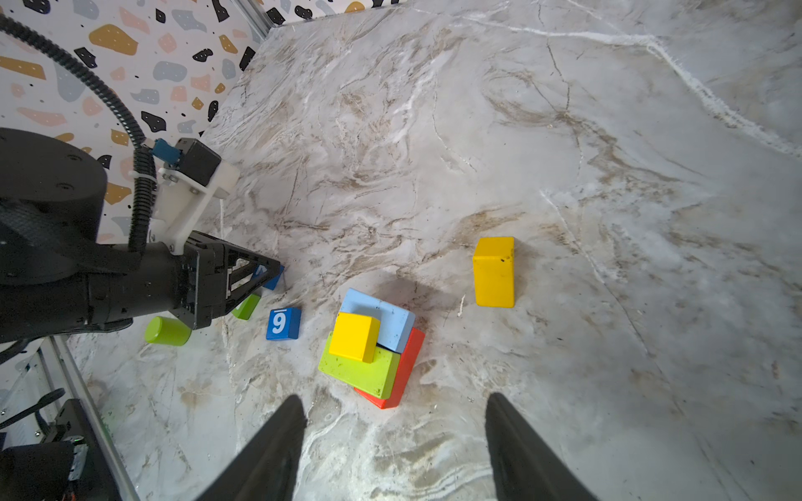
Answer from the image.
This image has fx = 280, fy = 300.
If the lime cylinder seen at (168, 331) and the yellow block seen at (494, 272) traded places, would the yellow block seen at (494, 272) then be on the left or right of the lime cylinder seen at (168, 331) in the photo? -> Left.
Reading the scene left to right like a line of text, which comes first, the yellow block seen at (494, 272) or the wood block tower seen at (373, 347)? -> The wood block tower.
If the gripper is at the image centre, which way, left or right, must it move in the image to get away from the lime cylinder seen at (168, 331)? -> Right.
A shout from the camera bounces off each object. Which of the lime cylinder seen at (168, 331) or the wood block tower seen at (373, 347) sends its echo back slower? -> The lime cylinder.
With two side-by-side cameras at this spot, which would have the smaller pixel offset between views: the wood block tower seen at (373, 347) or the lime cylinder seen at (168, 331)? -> The lime cylinder.
